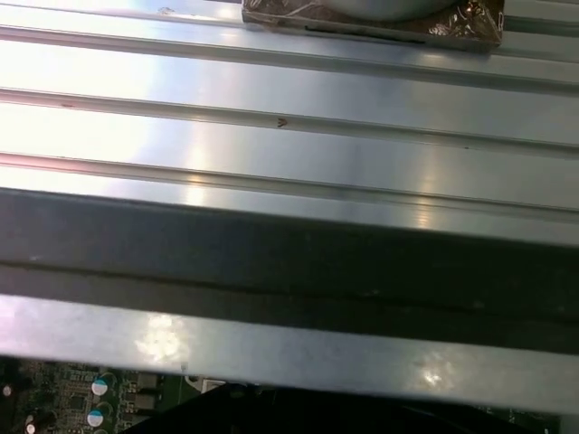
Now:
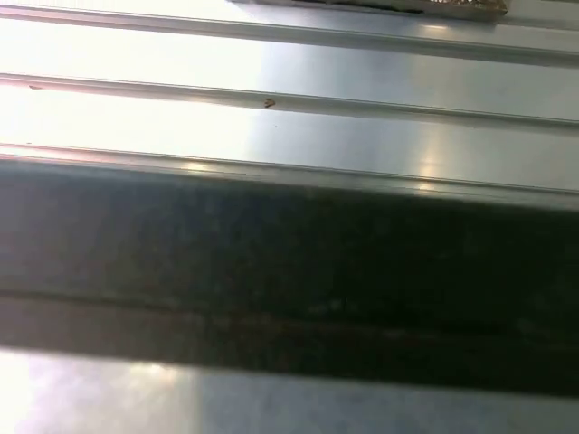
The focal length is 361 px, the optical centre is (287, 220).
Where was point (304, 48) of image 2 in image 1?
[315, 74]
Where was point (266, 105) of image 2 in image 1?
[279, 125]
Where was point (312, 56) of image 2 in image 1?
[323, 81]
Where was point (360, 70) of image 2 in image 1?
[366, 95]
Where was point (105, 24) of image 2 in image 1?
[133, 50]
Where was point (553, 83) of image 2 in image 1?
[542, 109]
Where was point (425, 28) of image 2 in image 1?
[426, 57]
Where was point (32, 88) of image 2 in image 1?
[63, 106]
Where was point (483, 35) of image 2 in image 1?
[478, 64]
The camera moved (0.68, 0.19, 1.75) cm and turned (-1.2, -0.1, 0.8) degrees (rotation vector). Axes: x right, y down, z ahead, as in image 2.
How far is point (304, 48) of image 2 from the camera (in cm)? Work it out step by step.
In image 1: (315, 74)
Lens distortion: small
With the camera's turn undone = (315, 74) rotated by (1.2, 0.1, -0.8) degrees = (314, 65)
Parallax in y = 65 - 48 = 17 px
Pixels from centre = 65 - 220 = -155 px
Depth = (focal length × move down - pixels from centre × move ahead) / parallax = (361 × 0.19 - (-155) × 1.75) / 17 = (68.59 - (-271.25)) / 17 = 339.84 / 17 = 20.0 cm
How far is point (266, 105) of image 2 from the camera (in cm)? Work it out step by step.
In image 1: (279, 125)
Lens distortion: small
With the camera's turn undone = (279, 125) rotated by (1.2, 0.1, -0.8) degrees = (278, 117)
Parallax in x = 278 - 266 = 12 px
Pixels from centre = 278 - 287 = -9 px
Depth = (focal length × move right - pixels from centre × move ahead) / parallax = (361 × 0.68 - (-9) × 1.75) / 12 = (245.48 - (-15.75)) / 12 = 261.23 / 12 = 21.8 cm
